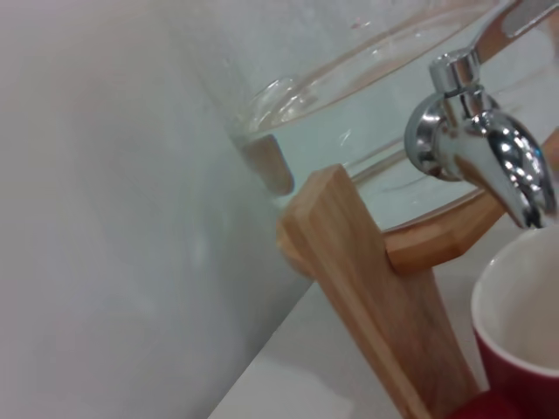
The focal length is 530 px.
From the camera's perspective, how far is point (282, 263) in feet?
1.362

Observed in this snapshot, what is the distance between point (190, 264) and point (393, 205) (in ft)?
0.573

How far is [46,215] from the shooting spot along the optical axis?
29.7 cm

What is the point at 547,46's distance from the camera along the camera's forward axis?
21.6 centimetres

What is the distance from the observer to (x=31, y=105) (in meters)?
0.293

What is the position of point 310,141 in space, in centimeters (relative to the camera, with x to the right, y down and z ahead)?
(1.5, -2.8, 21.1)

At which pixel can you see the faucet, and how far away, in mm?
[480, 148], 162 mm

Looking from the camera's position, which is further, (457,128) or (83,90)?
(83,90)

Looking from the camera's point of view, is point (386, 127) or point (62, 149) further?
point (62, 149)

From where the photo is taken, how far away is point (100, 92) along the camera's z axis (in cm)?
32.1

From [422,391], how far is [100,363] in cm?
19.1

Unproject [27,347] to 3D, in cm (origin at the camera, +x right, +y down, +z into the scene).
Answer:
(-13.1, 7.3, 28.7)

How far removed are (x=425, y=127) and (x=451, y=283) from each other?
177 millimetres

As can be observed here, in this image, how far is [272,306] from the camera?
1.331ft

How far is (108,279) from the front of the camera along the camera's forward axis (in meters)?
0.319

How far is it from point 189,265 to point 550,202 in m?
0.248

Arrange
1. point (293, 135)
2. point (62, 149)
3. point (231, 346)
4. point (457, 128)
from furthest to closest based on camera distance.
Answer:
point (231, 346) > point (62, 149) > point (293, 135) > point (457, 128)

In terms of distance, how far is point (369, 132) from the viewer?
204 millimetres
